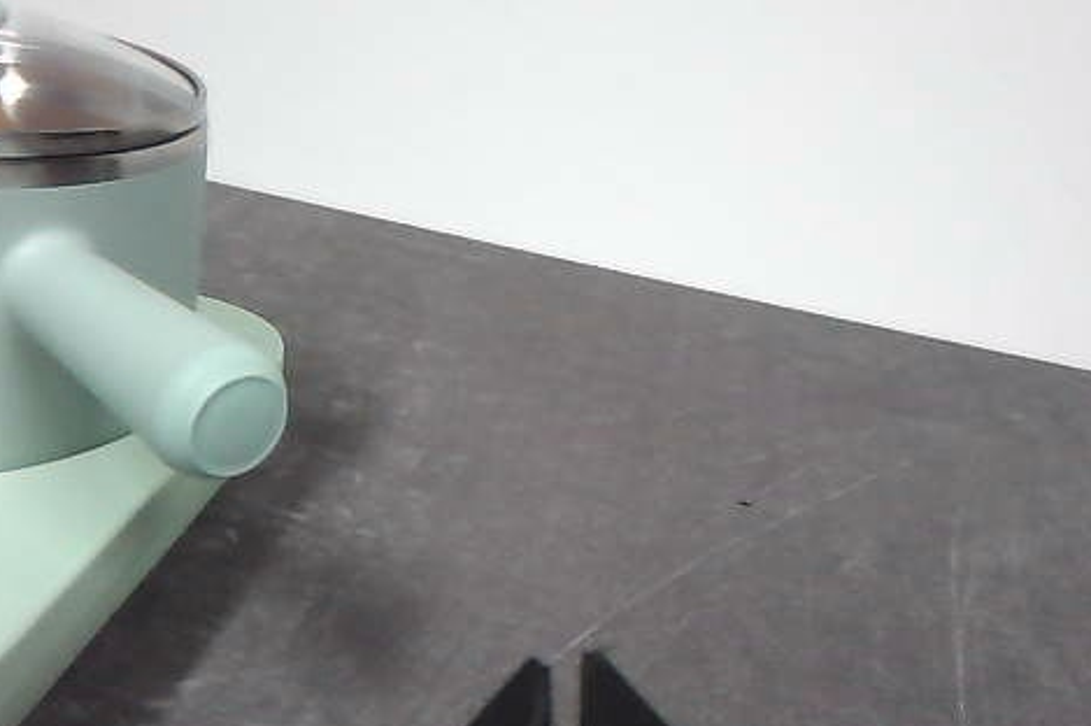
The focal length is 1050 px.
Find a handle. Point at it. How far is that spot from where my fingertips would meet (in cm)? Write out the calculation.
Where the fingertips would meet: at (568, 692), depth: about 12.3 cm
Handle: at (208, 403), depth: about 22.3 cm
Ahead = object depth - fingertip depth = 22.3 - 12.3 = 10.0 cm
Right of the fingertips: about -7.6 cm
Down from the fingertips: about -3.8 cm
Total distance = sqrt(ahead^2 + right^2 + down^2) = sqrt(10.0^2 + (-7.6)^2 + (-3.8)^2) = 13.1 cm
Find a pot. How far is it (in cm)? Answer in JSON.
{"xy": [1, 166], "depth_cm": 25.3}
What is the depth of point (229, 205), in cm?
69.5
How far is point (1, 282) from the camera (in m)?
0.26
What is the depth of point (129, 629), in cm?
32.3
